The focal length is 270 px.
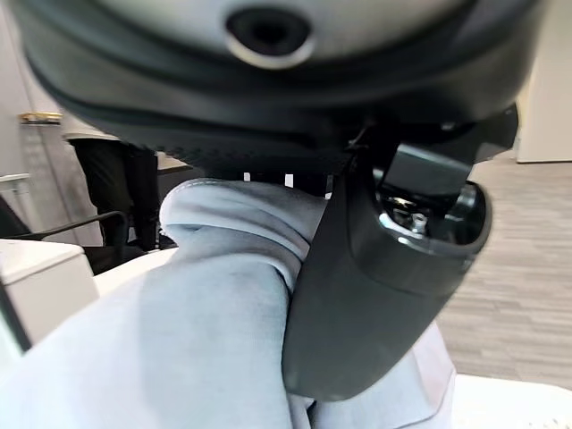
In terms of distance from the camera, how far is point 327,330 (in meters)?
0.081

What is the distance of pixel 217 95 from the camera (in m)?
0.057

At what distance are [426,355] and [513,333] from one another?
1.089m

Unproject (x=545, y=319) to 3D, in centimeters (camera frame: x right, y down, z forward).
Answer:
(86.8, 33.3, 94.9)

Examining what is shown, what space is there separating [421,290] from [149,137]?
7.4 cm

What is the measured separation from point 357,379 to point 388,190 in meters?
0.065

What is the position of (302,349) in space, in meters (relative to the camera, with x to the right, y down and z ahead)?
(0.001, 0.041, 0.090)

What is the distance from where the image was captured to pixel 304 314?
0.086 metres

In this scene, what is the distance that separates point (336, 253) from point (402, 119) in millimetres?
36

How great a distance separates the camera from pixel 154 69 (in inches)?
2.09

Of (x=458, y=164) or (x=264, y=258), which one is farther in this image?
(x=264, y=258)

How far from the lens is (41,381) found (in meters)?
0.075

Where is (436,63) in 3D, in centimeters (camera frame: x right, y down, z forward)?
(2.6, -3.0, 5.1)

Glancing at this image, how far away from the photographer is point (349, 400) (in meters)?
0.111

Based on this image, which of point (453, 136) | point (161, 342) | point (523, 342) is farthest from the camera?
point (523, 342)

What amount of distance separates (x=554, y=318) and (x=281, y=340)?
1274 millimetres

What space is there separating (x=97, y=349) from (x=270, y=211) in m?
0.066

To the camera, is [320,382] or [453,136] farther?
[320,382]

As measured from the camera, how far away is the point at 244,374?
0.091m

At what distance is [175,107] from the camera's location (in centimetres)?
6.0

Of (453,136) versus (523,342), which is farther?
(523,342)

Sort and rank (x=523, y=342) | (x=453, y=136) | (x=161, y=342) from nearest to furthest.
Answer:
(x=453, y=136) → (x=161, y=342) → (x=523, y=342)

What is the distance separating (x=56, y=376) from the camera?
7.5 centimetres
